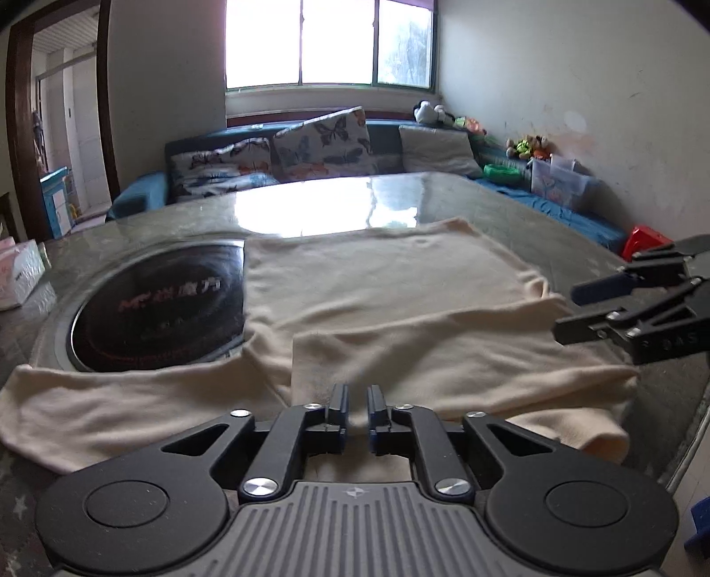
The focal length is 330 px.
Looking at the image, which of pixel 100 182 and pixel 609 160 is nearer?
pixel 609 160

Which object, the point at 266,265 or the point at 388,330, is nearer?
the point at 388,330

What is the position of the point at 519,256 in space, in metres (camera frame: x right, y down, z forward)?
(0.196, -0.067, 0.361)

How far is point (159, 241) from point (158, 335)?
0.720 ft

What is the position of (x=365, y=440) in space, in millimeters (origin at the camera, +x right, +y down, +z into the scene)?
(4, 64, 156)

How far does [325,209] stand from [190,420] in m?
0.38

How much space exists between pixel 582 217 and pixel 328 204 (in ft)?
5.69

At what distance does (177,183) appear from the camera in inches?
59.35

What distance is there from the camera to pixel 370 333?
213 mm

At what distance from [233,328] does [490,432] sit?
0.688 feet

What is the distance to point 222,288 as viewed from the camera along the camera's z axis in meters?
0.29

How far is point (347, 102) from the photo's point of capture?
2.40 meters

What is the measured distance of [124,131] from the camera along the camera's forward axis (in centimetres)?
140.0

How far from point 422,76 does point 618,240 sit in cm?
242.8

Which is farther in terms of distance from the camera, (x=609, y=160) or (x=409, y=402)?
(x=609, y=160)

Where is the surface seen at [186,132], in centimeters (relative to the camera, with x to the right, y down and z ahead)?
(-105.3, -110.7, 159.8)

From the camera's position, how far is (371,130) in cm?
195.1

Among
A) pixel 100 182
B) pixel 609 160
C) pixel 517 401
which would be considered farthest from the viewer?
pixel 100 182

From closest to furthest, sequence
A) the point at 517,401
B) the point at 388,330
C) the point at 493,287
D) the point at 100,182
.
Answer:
the point at 517,401 → the point at 388,330 → the point at 493,287 → the point at 100,182

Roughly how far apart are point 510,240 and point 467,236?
74 millimetres

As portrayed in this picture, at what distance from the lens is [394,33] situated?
2.23 m

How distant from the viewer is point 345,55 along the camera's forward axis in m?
2.24

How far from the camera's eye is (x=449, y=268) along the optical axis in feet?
1.03
